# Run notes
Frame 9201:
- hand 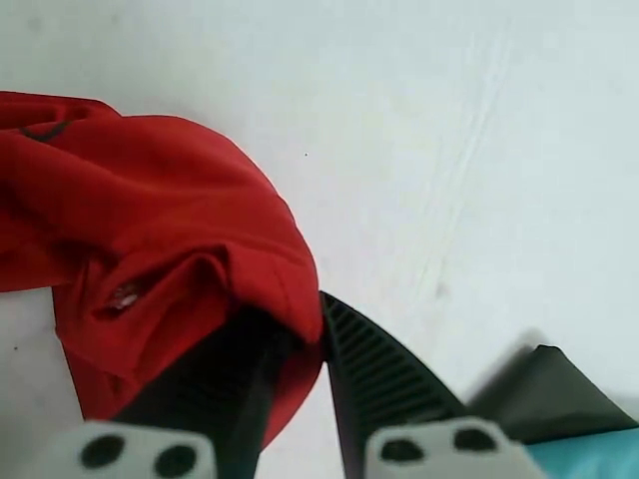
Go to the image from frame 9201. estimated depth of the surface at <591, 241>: 9.3 inches.
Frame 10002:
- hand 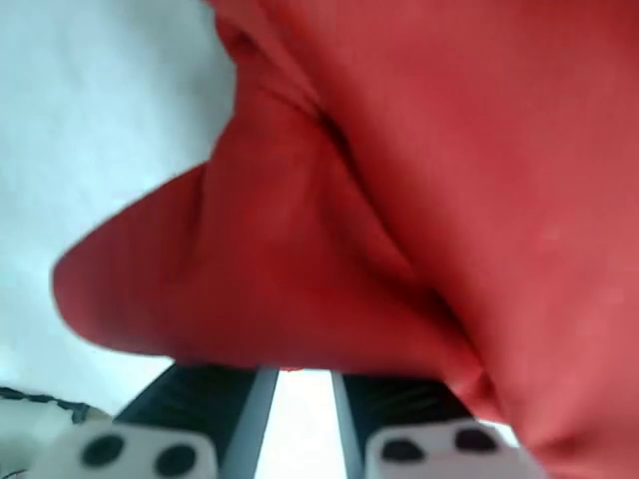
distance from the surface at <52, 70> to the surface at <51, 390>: 5.7 inches.
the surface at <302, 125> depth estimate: 3.2 inches.
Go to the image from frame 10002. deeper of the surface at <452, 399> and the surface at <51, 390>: The surface at <51, 390>.
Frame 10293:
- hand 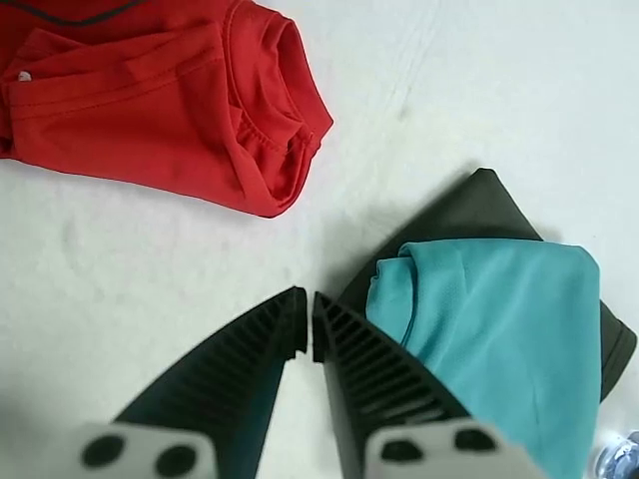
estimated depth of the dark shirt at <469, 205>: 10.8 inches.
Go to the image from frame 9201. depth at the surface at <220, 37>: 8.4 inches.
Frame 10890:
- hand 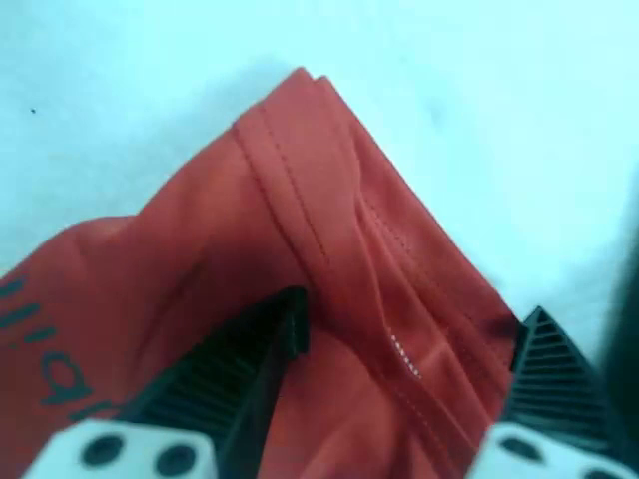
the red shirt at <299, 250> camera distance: 4.5 inches.
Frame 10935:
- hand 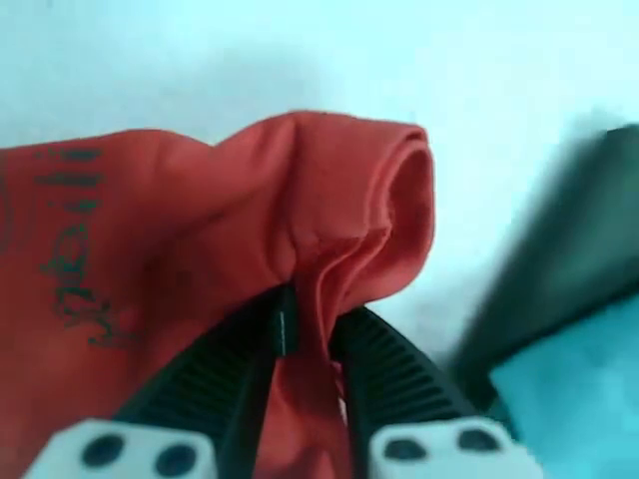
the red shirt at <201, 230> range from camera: 5.2 inches.
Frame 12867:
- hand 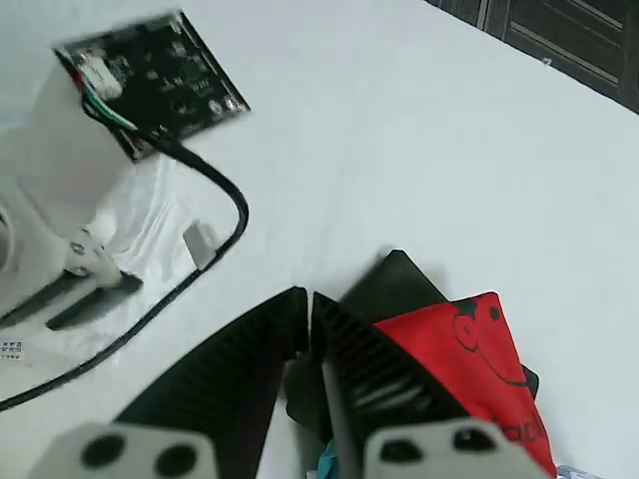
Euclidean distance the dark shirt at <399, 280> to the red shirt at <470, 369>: 3.3 inches.
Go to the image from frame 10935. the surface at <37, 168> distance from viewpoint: 5.0 inches.
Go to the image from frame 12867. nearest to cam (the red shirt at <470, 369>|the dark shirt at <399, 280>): The red shirt.
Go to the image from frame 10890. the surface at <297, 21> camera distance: 3.9 inches.
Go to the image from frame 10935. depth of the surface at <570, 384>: 4.7 inches.
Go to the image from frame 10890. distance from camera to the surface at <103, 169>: 4.6 inches.
